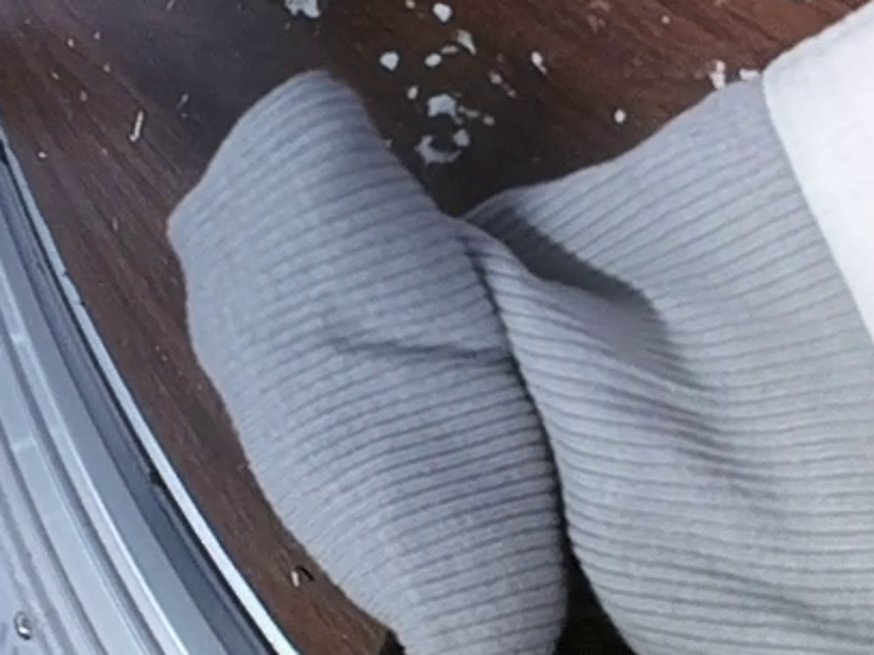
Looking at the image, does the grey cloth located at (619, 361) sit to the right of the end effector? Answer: Yes.
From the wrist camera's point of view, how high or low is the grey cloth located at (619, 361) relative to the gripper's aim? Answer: 4.4 cm up.
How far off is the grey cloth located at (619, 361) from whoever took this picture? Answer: 7.5 cm.
